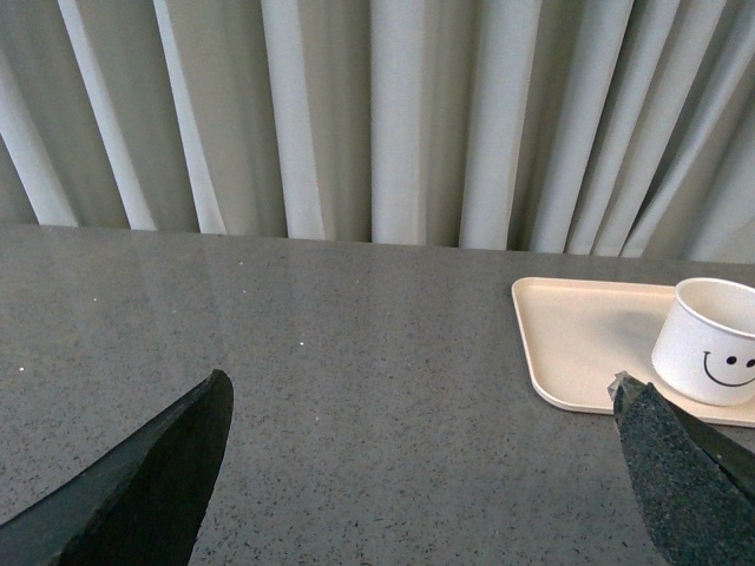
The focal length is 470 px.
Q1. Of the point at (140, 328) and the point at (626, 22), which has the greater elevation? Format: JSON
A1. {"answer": "point at (626, 22)"}

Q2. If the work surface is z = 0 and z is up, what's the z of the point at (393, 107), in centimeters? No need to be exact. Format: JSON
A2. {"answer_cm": 20}

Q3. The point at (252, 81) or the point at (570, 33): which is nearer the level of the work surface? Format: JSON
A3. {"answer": "point at (252, 81)"}

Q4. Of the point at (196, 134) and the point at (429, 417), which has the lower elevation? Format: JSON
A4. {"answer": "point at (429, 417)"}

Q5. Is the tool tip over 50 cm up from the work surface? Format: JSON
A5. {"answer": false}

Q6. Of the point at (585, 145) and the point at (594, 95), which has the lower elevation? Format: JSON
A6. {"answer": "point at (585, 145)"}

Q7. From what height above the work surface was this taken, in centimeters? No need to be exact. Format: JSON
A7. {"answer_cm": 30}

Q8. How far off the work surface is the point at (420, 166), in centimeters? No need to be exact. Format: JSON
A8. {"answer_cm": 12}

